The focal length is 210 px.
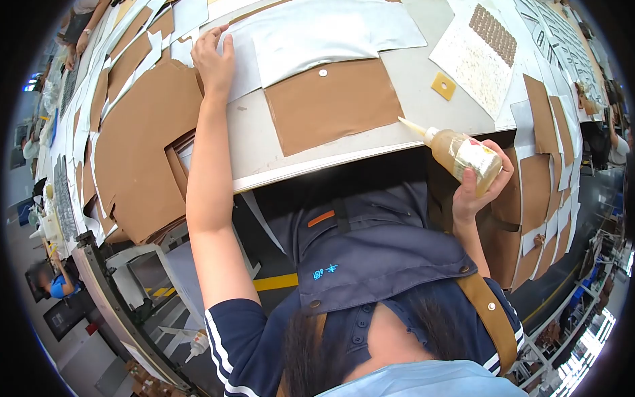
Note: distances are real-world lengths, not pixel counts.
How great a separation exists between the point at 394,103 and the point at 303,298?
32.1cm

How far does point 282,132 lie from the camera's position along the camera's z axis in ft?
1.033

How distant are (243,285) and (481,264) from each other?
43.1cm

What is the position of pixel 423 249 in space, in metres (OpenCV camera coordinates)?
(0.154, 0.074, 0.267)

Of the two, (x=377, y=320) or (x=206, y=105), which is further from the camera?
(x=206, y=105)

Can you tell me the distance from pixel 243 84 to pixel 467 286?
0.456m

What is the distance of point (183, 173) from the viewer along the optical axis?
31.9cm

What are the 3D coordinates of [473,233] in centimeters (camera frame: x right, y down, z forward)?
(27.2, 6.2, 28.4)

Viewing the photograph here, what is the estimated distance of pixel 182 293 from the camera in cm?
52.6

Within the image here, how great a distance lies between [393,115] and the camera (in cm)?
29.8

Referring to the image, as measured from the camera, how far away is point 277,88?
0.302 metres

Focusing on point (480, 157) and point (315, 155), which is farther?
point (315, 155)

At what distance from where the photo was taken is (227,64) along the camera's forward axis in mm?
256

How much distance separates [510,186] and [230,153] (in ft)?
2.079

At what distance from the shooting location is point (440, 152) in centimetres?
23.8

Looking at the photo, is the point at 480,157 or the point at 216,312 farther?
the point at 216,312

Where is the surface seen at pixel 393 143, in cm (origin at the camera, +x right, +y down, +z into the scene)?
(11.9, -8.7, 30.5)

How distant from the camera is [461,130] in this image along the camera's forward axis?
292 mm

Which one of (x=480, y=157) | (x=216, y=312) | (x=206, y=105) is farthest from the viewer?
(x=206, y=105)

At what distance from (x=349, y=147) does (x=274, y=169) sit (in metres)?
0.124

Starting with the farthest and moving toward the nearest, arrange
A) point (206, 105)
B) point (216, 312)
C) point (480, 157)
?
point (206, 105), point (216, 312), point (480, 157)

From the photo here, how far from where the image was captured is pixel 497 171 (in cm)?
18.0

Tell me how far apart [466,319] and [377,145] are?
0.903ft
